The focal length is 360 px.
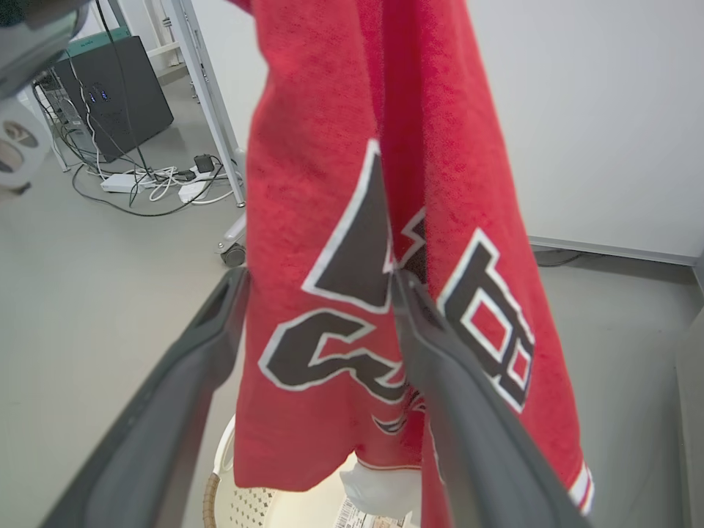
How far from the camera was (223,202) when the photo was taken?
116.8cm

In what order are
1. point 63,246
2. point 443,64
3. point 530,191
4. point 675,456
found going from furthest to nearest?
point 63,246
point 530,191
point 675,456
point 443,64

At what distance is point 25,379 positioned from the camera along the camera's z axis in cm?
70.1

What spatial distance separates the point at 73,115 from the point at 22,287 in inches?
30.42

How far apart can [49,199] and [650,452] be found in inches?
78.11

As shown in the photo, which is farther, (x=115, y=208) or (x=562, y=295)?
(x=115, y=208)

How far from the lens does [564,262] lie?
2.532ft

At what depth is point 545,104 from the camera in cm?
57.3

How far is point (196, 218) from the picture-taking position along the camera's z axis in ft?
3.638

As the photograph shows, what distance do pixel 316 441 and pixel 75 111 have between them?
5.597 ft

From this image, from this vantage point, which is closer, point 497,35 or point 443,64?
point 443,64

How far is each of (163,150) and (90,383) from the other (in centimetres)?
128.6

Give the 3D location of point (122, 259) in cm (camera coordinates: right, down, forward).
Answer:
(-67.1, -1.4, 98.8)

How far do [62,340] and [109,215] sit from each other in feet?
1.899

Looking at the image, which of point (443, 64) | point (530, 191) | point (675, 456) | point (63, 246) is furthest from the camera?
point (63, 246)

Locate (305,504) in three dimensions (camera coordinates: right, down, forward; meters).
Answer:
(-0.063, 0.327, 0.477)

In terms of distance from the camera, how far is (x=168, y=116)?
1896 millimetres

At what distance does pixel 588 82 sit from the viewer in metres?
0.532

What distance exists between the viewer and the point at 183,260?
0.946 metres

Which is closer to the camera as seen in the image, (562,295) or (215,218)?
(562,295)

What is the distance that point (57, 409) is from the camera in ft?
2.095

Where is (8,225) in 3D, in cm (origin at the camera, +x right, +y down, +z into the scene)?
(-136.2, -15.3, 127.5)

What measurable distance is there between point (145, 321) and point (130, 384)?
0.169 m
